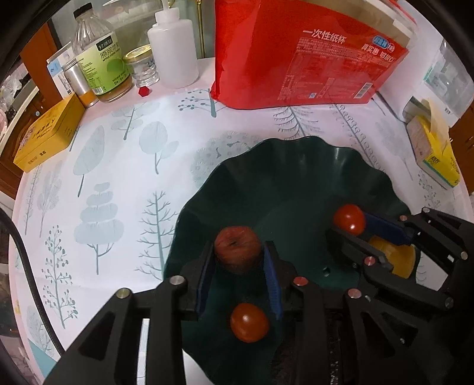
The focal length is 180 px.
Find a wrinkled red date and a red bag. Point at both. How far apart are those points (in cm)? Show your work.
Wrinkled red date: pixel (237, 250), depth ~ 10.9 cm
Red bag: pixel (302, 59), depth ~ 13.0 cm
Offset across the image ~ 18.1 cm
Depth offset = 13.0 - 10.9 = 2.1 cm
Total distance = sqrt(offset across the image**2 + depth offset**2) = sqrt(18.1**2 + 2.1**2) = 18.2 cm
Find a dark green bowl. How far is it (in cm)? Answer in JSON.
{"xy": [296, 184], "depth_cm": 15.8}
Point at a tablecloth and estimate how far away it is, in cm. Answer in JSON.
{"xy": [119, 165], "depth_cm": 17.4}
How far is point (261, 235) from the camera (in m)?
0.144
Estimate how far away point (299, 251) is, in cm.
13.9
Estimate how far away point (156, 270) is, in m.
0.136
